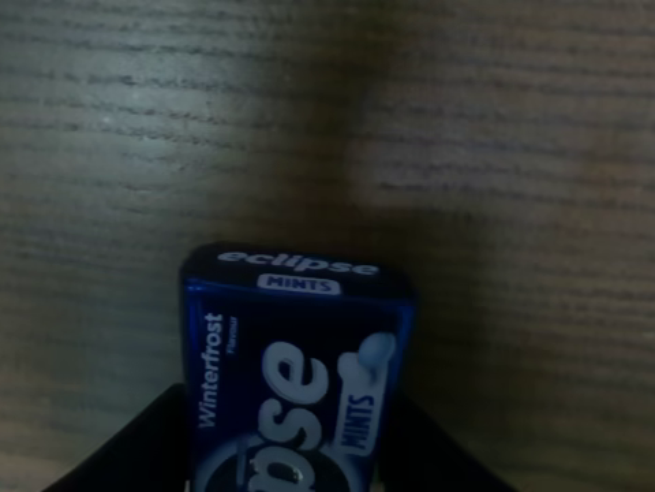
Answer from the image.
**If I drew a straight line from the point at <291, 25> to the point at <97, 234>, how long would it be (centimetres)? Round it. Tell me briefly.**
The estimated distance from the point at <97, 234> to the point at <291, 25> is 5 centimetres.

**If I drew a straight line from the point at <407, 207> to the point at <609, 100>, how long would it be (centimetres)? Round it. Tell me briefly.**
The estimated distance from the point at <609, 100> to the point at <407, 207> is 4 centimetres.

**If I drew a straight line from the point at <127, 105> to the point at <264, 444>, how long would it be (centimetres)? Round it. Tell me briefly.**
The estimated distance from the point at <264, 444> to the point at <127, 105> is 6 centimetres.

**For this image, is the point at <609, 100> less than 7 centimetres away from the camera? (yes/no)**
No

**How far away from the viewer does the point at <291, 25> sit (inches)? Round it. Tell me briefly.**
The point at <291, 25> has a depth from the camera of 3 inches.

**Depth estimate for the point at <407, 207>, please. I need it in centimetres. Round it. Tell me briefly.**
The camera is separated from the point at <407, 207> by 9 centimetres.

